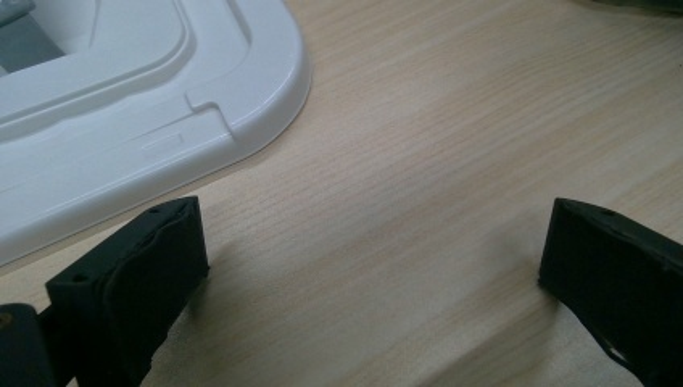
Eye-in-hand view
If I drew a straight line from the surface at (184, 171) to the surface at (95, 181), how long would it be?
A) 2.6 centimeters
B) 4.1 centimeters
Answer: A
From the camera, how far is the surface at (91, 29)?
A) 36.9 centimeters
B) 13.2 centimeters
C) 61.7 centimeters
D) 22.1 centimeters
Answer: B
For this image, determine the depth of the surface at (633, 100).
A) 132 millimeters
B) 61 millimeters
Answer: A
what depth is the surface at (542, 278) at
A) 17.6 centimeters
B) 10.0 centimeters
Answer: B
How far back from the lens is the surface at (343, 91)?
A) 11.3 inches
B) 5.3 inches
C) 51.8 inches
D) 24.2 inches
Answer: B
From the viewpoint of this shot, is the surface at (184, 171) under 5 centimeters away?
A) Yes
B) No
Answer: B
